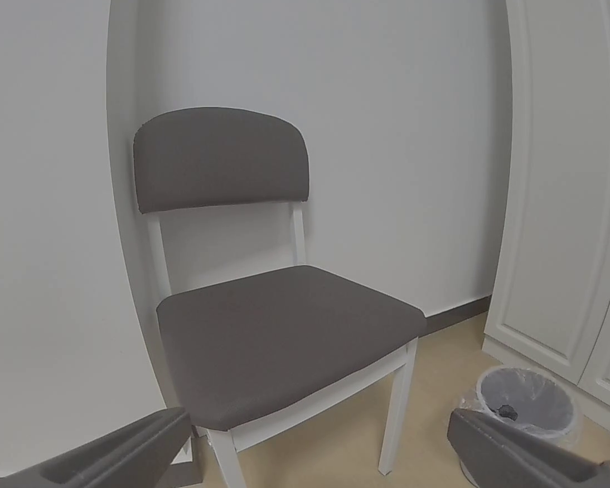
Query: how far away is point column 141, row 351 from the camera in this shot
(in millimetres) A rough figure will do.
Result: 429
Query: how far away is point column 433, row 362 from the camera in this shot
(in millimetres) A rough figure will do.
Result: 949
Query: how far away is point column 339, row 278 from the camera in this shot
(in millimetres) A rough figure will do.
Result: 618
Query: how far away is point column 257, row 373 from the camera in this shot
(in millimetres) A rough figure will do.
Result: 310
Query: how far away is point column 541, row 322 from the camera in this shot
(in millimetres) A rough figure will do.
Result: 733
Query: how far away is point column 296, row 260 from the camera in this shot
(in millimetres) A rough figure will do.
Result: 731
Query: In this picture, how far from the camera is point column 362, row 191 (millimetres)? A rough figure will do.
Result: 863
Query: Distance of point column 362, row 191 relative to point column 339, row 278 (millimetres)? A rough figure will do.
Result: 353
